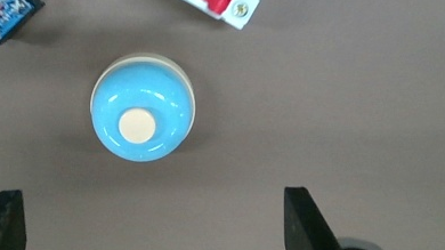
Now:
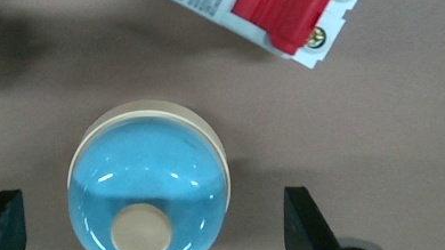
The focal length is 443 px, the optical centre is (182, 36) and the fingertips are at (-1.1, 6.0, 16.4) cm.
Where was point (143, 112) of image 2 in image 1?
[139, 58]
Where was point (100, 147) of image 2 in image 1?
[112, 78]
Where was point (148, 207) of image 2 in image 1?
[141, 111]
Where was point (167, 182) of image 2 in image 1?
[153, 98]
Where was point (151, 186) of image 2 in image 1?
[143, 100]
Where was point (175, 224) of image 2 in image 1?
[157, 122]
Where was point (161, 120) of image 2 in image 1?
[150, 63]
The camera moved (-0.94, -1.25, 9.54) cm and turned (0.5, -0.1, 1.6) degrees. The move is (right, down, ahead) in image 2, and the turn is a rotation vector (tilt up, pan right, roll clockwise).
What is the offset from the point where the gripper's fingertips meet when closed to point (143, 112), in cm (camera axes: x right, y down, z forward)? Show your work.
Same point in image 1: (139, 58)
Lens distortion: small
Corrected for the turn = (139, 58) rotated by (-0.5, 0.1, -1.6) degrees = (140, 63)
Shift in y = 63 - 112 = -49 px
Pixels from centre = 63 - 36 = 27 px
Depth = (focal length * move down - pixels from centre * move ahead) / shift = (443 * (-1.25) - 27 * 9.54) / (-49) = (-553.75 - 257.58) / (-49) = -811.33 / (-49) = 16.6 cm
Right of the camera = (x - centre x) * depth / focal length = (143 - 182) * 16.6 / 443 = -1.5 cm
Down from the camera = (y - centre y) * depth / focal length = (112 - 36) * 16.6 / 443 = 2.8 cm
Offset = (right, down, depth) - fingertips = (-1.5, 2.8, 16.6) - (-1.1, 6.0, 16.4) = (-0.4, -3.2, 0.2) cm
Would the fingertips close on that exact spot? no
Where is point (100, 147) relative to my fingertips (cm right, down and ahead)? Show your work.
Same point in image 1: (112, 78)
Lens distortion: small
Corrected for the turn = (112, 78) rotated by (-0.5, 0.1, -1.6) degrees = (114, 84)
Shift in y = 84 - 147 = -63 px
Pixels from centre = 84 - 36 = 48 px
Depth = (focal length * move down - pixels from centre * move ahead) / shift = (443 * (-1.25) - 48 * 9.54) / (-63) = (-553.75 - 457.92) / (-63) = -1011.67 / (-63) = 16.1 cm
Right of the camera = (x - centre x) * depth / focal length = (100 - 182) * 16.1 / 443 = -3.0 cm
Down from the camera = (y - centre y) * depth / focal length = (147 - 36) * 16.1 / 443 = 4.0 cm
Offset = (right, down, depth) - fingertips = (-3.0, 4.0, 16.1) - (-1.1, 6.0, 16.4) = (-1.9, -2.0, -0.3) cm
Would the fingertips close on that exact spot? no
